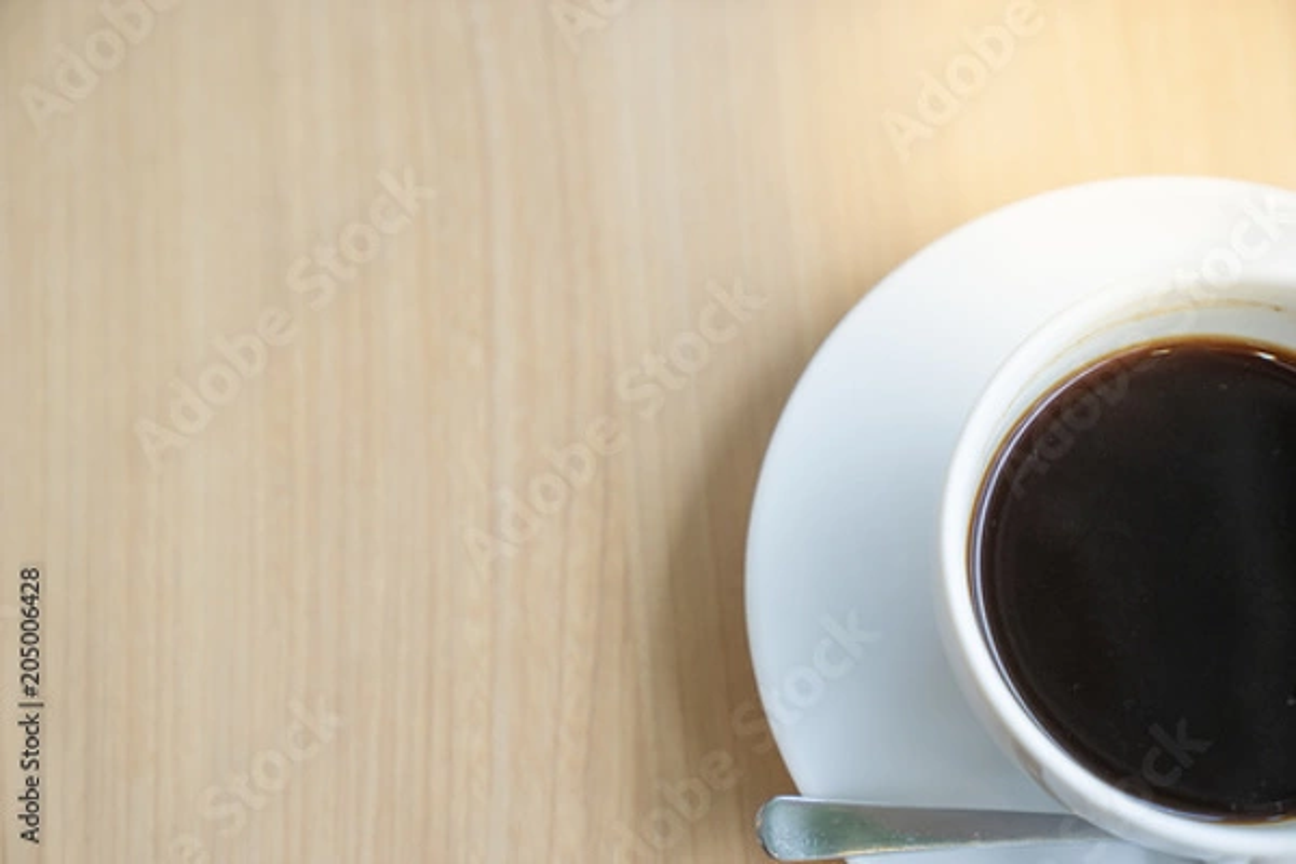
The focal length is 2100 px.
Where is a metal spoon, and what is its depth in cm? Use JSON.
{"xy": [903, 828], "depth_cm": 37.2}
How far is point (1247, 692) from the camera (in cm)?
36.7
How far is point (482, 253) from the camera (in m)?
0.44
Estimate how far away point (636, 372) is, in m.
0.44
